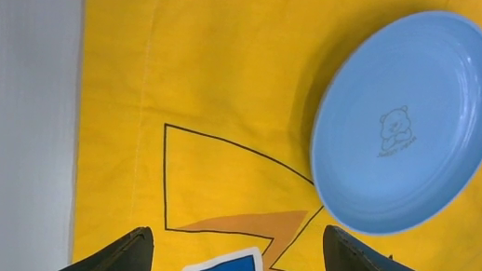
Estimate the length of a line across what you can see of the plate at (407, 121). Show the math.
Physical size ~ 19.7 cm
Edges: (350, 227), (462, 17)
Size in the image = sqrt((462 - 350)**2 + (227 - 17)**2) = 238 px
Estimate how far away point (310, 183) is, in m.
0.336
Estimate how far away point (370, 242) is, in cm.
39.3
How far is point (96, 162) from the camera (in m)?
0.269
